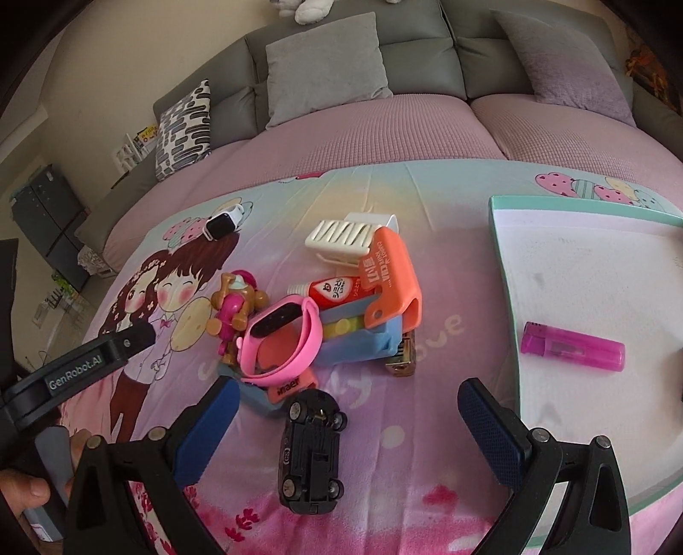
distance camera the teal-rimmed tray at pixel x=497, y=238 149 millimetres
Say how far the blue block at pixel x=363, y=341 is from the orange clip at pixel x=391, y=278. 38 millimetres
Depth difference? the cartoon-printed cloth at pixel x=427, y=238 vs. the upturned black toy car at pixel x=311, y=454. 92 millimetres
From this vantage point, how far off is the orange clip at pixel x=391, y=278? 144 millimetres
Is the smartwatch at pixel x=220, y=224 nearer the camera than the spot at pixel x=158, y=251, or is it the reverse? the smartwatch at pixel x=220, y=224
Range to the pink dog figurine at pixel x=234, y=314? 173 millimetres
How far from the camera would you say the blue block at pixel x=363, y=341 is? 139 millimetres
